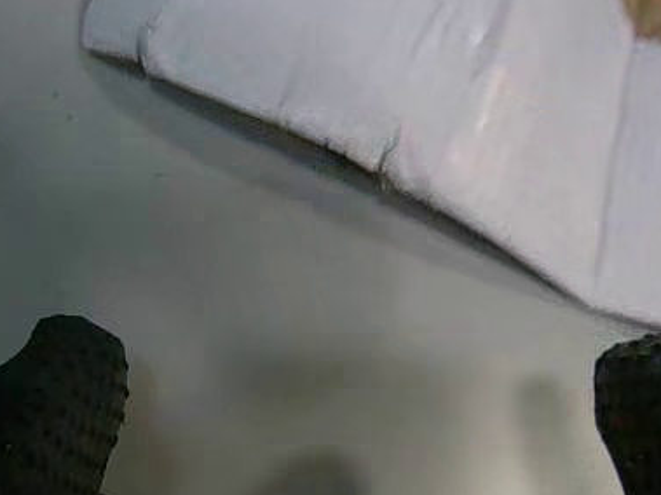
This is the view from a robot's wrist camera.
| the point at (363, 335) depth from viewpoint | 134 mm |
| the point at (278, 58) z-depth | 135 mm |
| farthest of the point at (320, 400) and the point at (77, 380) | the point at (320, 400) |
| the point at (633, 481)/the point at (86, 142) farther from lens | the point at (86, 142) |
